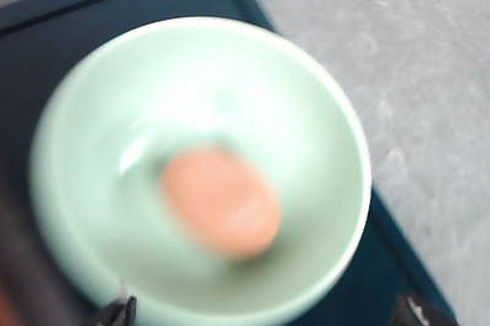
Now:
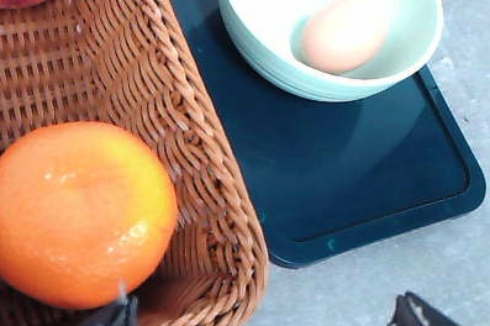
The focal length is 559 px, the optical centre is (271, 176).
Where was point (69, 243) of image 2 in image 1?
out of view
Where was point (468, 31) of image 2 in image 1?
[418, 98]
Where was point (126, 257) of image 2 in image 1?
out of view
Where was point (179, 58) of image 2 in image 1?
out of view
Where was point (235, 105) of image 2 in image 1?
hidden
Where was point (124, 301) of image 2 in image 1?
on the gripper
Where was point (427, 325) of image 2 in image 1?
on the gripper
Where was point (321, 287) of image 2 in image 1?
out of view
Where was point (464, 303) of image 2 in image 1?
out of view
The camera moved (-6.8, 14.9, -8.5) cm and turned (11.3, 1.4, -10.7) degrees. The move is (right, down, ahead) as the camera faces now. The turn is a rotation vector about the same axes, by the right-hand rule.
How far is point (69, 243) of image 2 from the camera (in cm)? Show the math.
Match in image 1: out of view, so can't triangulate
Depth by eye ≈ 20.6 cm
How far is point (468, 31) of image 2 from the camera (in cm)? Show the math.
Match in image 1: (418, 98)
Lens distortion: small
Corrected for the turn = (418, 98) rotated by (-11.3, -1.4, 10.7) degrees = (405, 235)
Parallax in y = 235 - 31 = 204 px
Pixels from centre = 235 - 176 = 59 px
Depth = (focal length × move down - pixels from centre × move ahead) / parallax = (559 × 14.9 - 59 × (-8.5)) / 204 = (8329.1 - (-501.5)) / 204 = 8830.6 / 204 = 43.3 cm
